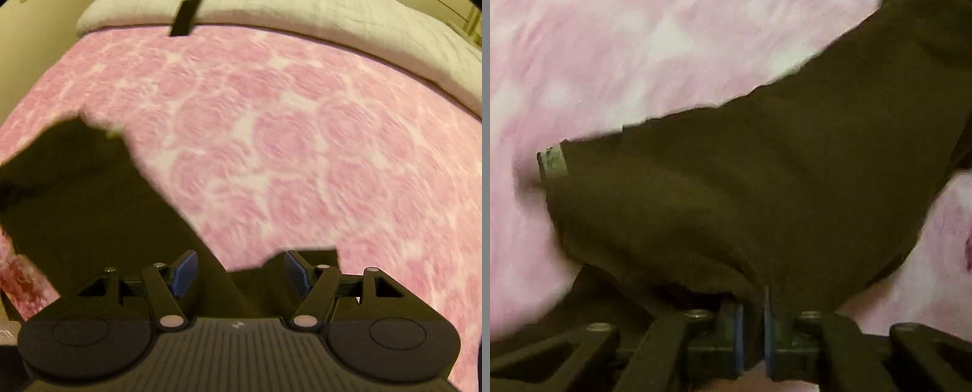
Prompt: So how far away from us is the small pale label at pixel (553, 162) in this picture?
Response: 0.317 metres

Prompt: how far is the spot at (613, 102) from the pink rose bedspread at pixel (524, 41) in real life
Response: 0.116 metres

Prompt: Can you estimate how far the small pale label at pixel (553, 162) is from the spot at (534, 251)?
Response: 0.067 metres

